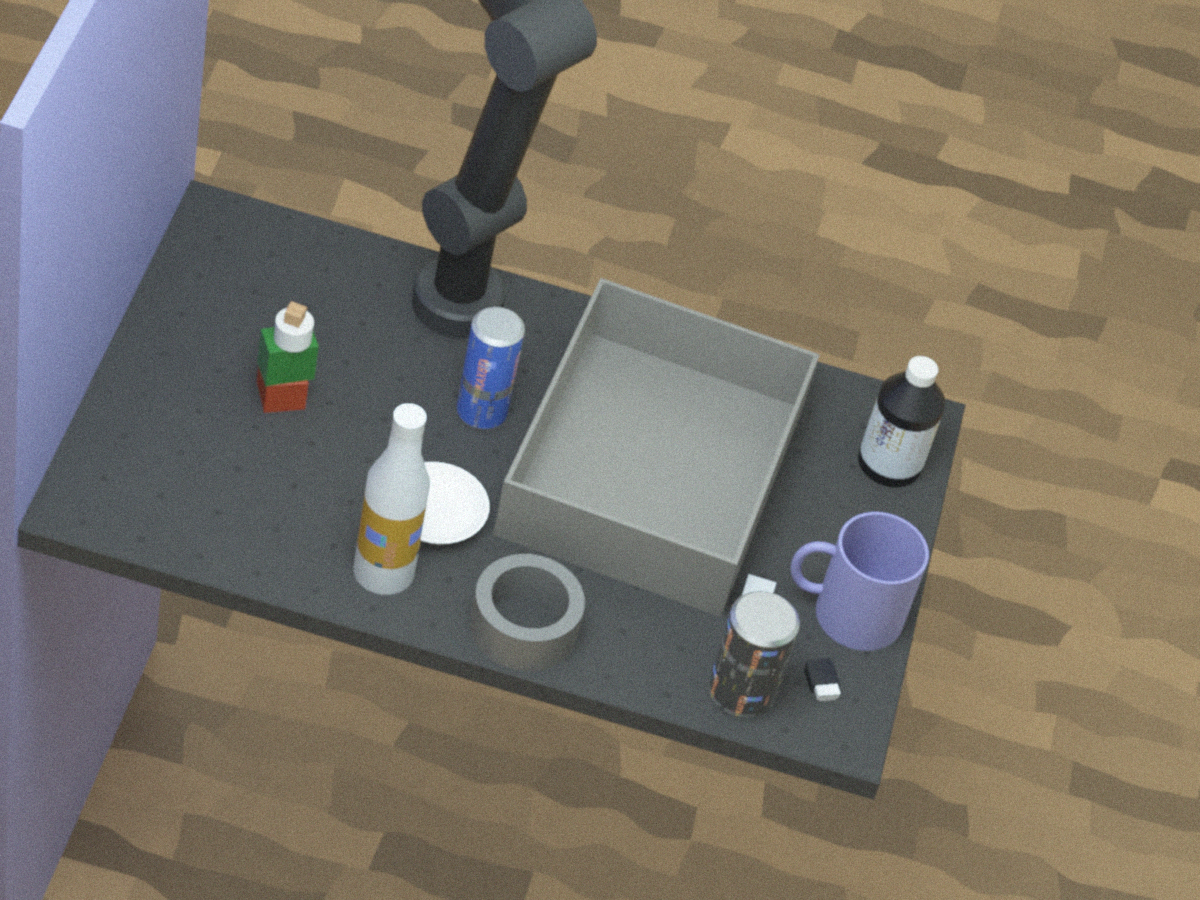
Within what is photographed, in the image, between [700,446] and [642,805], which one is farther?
[642,805]

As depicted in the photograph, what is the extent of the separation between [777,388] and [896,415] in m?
0.165

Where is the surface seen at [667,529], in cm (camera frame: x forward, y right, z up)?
(311.8, 6.8, -8.0)

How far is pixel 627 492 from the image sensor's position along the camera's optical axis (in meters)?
3.141

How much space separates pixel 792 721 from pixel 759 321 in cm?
159.2

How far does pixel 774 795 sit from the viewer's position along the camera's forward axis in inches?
156.29

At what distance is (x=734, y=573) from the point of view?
301.3 centimetres

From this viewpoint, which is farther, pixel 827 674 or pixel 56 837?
pixel 56 837

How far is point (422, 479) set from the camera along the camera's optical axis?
2.909 metres

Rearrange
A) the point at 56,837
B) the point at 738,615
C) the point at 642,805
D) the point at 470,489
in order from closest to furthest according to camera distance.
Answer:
the point at 738,615 < the point at 470,489 < the point at 56,837 < the point at 642,805

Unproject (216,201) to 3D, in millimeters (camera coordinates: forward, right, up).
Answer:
(3321, -411, 266)

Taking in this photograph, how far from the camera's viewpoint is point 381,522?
2932 mm

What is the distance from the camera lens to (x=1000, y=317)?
4600mm

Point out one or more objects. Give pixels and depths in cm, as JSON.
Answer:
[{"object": "block", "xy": [285, 361], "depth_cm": 308.5}, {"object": "plug", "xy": [822, 678], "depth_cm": 301.2}]

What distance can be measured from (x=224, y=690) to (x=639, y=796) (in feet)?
1.788

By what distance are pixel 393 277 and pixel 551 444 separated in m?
0.274

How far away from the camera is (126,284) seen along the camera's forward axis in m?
3.165

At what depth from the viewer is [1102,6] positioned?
5.111 m
